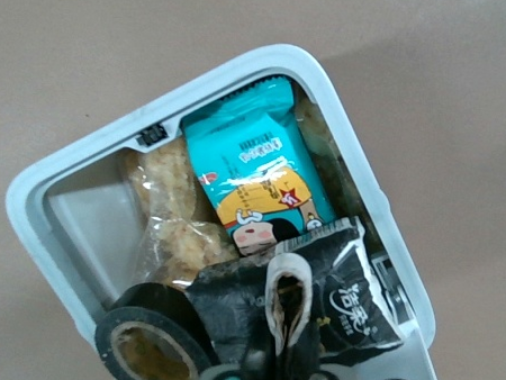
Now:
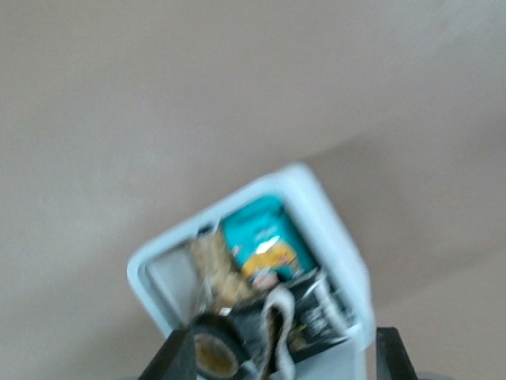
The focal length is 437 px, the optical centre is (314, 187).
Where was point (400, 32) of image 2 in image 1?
out of view
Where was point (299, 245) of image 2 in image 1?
[316, 178]
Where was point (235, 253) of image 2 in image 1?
[205, 183]
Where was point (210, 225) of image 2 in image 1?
[163, 130]
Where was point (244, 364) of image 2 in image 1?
[209, 376]
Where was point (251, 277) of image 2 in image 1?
[230, 226]
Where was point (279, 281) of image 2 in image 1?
[278, 238]
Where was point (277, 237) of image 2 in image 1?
[280, 160]
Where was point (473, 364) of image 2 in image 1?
out of view
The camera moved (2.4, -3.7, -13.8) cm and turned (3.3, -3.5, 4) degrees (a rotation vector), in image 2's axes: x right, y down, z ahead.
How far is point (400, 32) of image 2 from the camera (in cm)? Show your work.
In image 1: out of view, so can't triangulate
Depth ≈ 38.9 cm
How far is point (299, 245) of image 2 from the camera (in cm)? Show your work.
In image 1: (316, 178)
Lens distortion: small
Corrected for the turn = (316, 178) rotated by (-3.3, 3.5, -4) degrees = (343, 202)
Shift in x = 343 − 299 = 44 px
Pixels from centre = 343 − 314 = 29 px
Depth = (focal length × move right − pixels from centre × move ahead) / shift = (437 × 2.4 − 29 × (-13.8)) / 44 = (1048.8 − (-400.2)) / 44 = 1449 / 44 = 32.9 cm
